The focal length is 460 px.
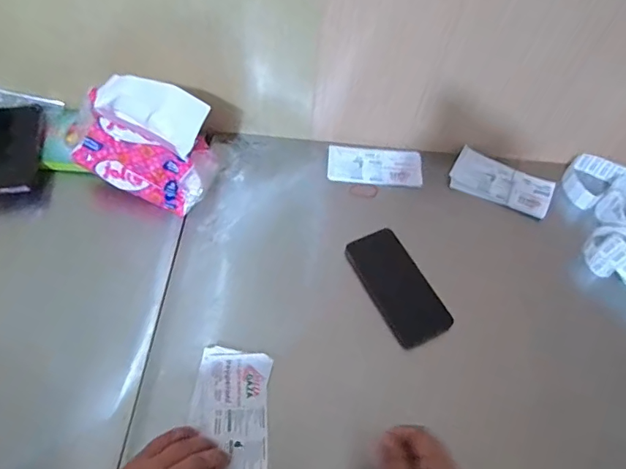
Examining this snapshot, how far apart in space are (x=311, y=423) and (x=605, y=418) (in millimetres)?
405

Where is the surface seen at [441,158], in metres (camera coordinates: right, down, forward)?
(0.214, -0.126, 0.766)

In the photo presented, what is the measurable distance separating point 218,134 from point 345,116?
213mm

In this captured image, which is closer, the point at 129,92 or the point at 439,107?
the point at 129,92

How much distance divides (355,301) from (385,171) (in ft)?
0.763

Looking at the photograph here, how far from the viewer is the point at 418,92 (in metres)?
0.675

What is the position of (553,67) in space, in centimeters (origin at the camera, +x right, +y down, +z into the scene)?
(33.6, -23.3, 63.9)

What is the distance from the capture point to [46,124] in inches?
28.01

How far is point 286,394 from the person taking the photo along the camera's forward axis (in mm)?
622

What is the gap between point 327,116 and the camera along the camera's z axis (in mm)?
728

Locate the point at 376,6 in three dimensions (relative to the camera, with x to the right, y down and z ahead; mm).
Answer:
(80, -286, 576)

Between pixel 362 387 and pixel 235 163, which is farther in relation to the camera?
pixel 235 163

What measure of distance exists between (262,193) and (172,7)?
278 millimetres

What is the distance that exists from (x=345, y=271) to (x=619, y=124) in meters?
0.495

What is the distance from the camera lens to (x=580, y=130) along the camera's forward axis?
73.5cm

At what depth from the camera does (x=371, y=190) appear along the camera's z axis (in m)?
0.726

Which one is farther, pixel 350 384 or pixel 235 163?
pixel 235 163

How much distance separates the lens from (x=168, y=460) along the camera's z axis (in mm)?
441

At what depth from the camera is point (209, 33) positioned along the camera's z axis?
627 millimetres

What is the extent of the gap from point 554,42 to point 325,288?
1.479ft

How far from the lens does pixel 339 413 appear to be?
610mm
